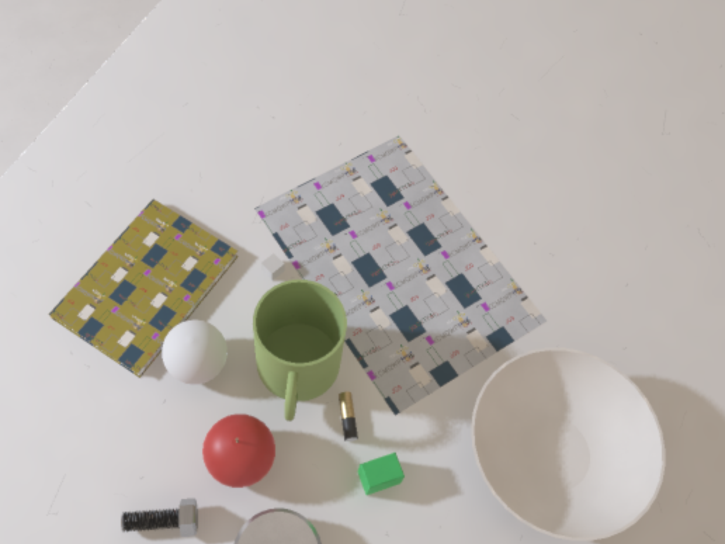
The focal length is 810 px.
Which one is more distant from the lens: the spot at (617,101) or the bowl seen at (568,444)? The spot at (617,101).
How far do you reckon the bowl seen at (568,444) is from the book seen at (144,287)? 0.486 metres.
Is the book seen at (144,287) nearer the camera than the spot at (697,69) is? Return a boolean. True
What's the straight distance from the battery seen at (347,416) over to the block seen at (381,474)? 0.075 metres.
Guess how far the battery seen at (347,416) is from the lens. 0.834 metres.
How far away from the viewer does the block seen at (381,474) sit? 0.788 metres.
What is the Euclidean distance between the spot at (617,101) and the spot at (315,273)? 0.474 metres.
